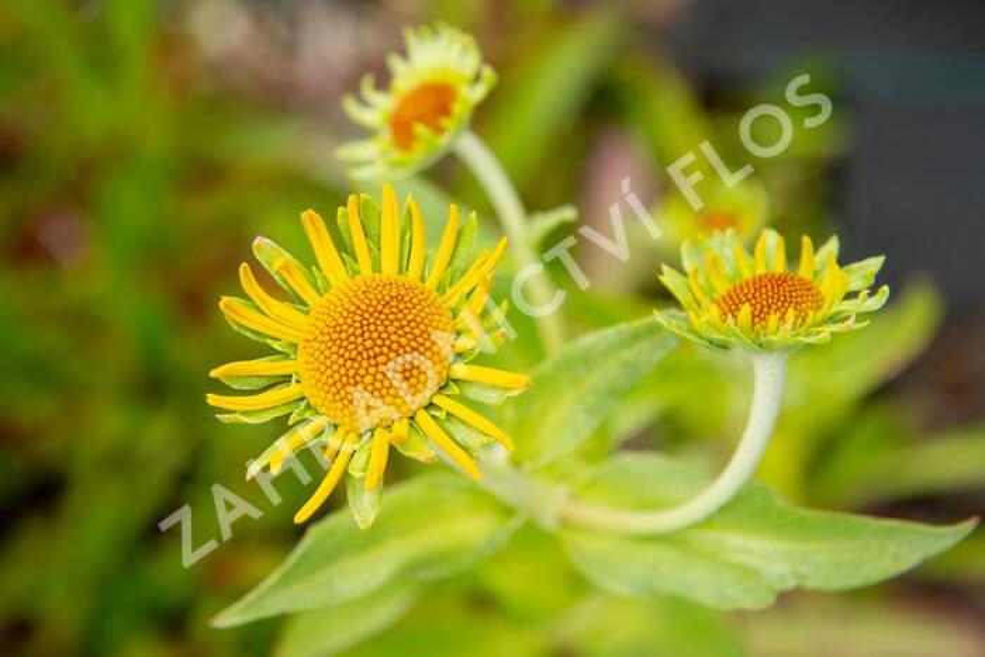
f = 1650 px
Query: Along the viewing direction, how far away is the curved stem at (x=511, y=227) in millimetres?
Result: It's roughly 299 mm from the lens.
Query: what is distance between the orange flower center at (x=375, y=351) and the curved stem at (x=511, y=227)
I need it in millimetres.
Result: They're about 74 mm apart.
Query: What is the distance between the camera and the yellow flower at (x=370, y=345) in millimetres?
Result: The camera is 230 mm from the yellow flower at (x=370, y=345).
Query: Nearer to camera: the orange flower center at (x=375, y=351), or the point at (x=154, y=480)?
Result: It looks like the orange flower center at (x=375, y=351) is nearer.
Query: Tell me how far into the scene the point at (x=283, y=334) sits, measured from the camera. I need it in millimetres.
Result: Depth: 233 mm.
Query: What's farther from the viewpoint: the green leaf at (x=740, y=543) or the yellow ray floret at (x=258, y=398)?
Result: It would be the green leaf.
